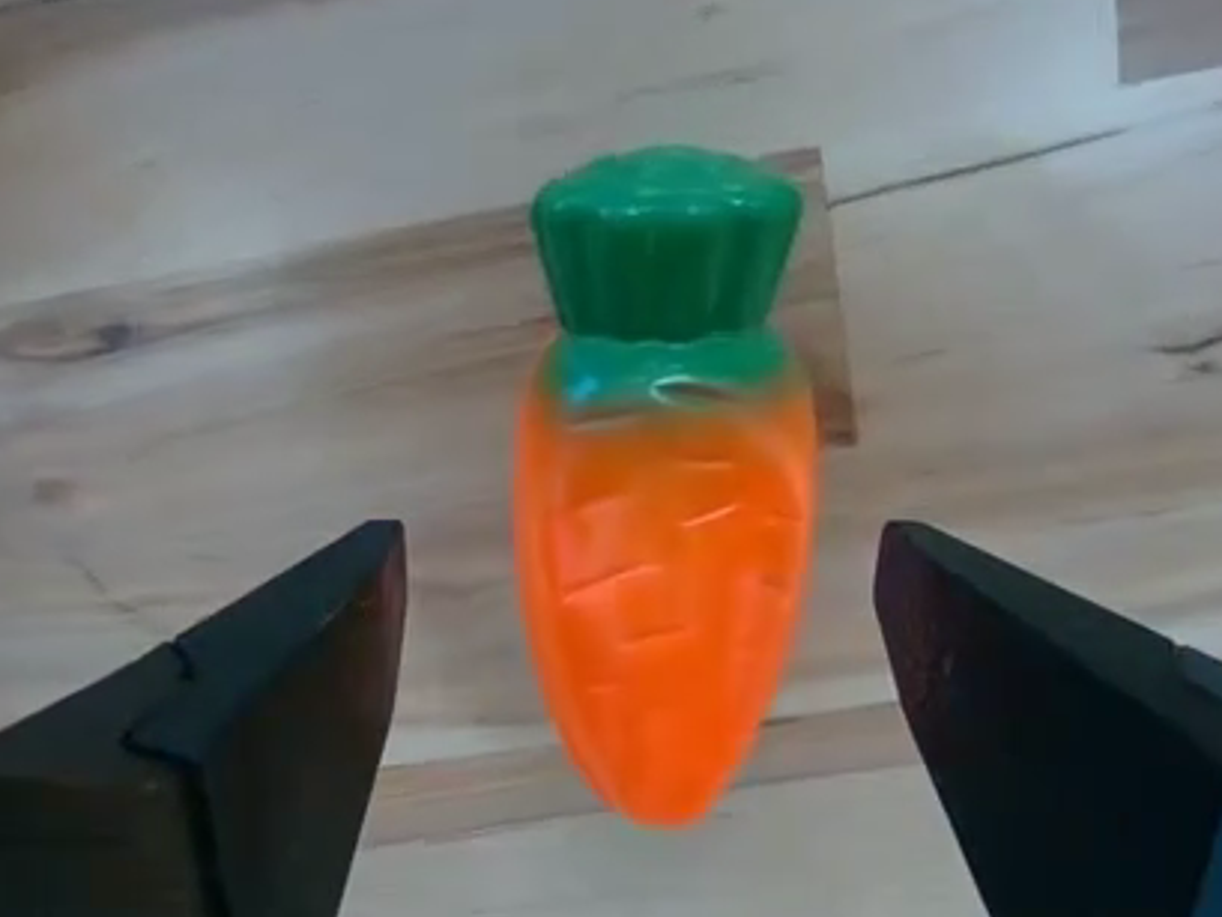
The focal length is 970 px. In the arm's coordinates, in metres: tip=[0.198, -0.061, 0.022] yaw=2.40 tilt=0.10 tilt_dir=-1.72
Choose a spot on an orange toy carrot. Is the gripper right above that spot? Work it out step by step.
Orange toy carrot: at (670, 443)
Where the gripper would land: (661, 520)
Error right in the image ≈ 0.001 m
Error up in the image ≈ 0.011 m
Image right, in the arm's axes = (cos(yaw), sin(yaw)) = (cos(2.40), sin(2.40)) = (-0.737, 0.675)
Image up, in the arm's axes = (-sin(yaw), cos(yaw)) = (-0.675, -0.737)
Move = error right × image right + error up × image up = 0.001 × (-0.737, 0.675) + 0.011 × (-0.675, -0.737) = (-0.008, -0.007) m
Goal = tip + move = (0.198, -0.061) + (-0.008, -0.007) = (0.190, -0.068) m
Length of the move = √((-0.008)² + (-0.007)²) = 0.011 m
Lined up (within 0.02 m)? 0.011 < 0.02, so yes
